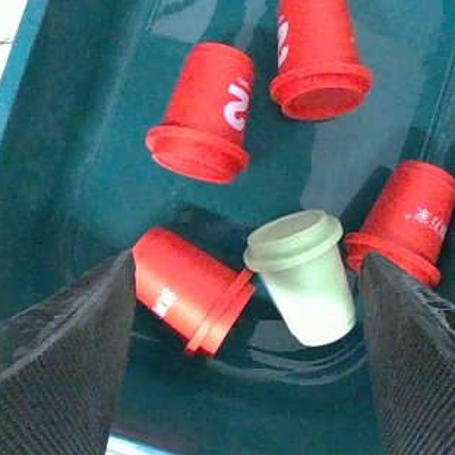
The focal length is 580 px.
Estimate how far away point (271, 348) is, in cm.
22.5
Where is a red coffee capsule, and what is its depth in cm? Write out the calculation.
Pixel: (196, 144)
Edges: (185, 175), (245, 55)
Apparent span = sqrt((245 - 185)^2 + (175 - 55)^2) = 134 px
Actual span: about 4.8 cm
Depth = focal length * actual span / apparent span = 580 * 4.8 / 134 = 20.8 cm
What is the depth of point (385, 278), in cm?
12.3
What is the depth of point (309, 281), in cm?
20.1
